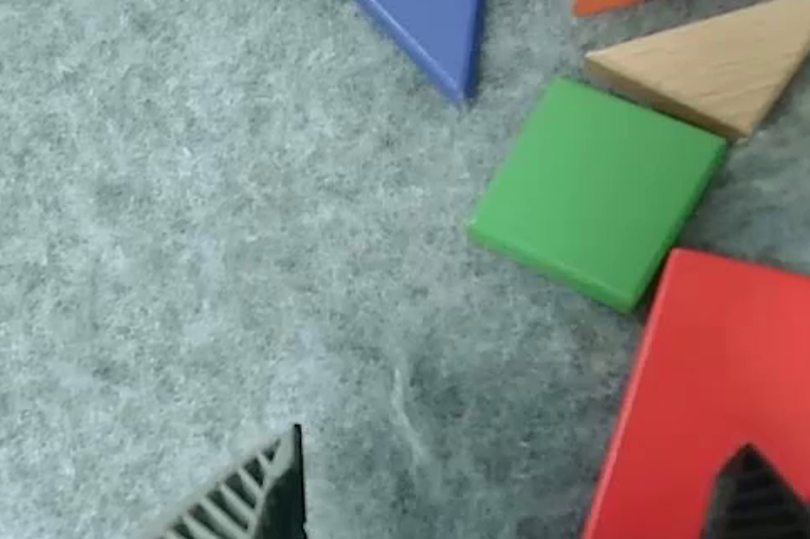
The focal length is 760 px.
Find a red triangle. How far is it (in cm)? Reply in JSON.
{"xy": [780, 406], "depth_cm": 12.7}
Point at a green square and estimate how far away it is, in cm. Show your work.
Pixel: (603, 186)
Edge pixels: (551, 277), (638, 104)
Size in pixels = √((638 - 551)² + (277 - 104)²) = 194 px
True size ≈ 3.6 cm
Depth = focal length × true size / size in pixels = 760 × 3.6 / 194 = 14.1 cm
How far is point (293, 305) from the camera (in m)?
0.162
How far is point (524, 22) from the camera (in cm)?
16.0
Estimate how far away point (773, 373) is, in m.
0.128
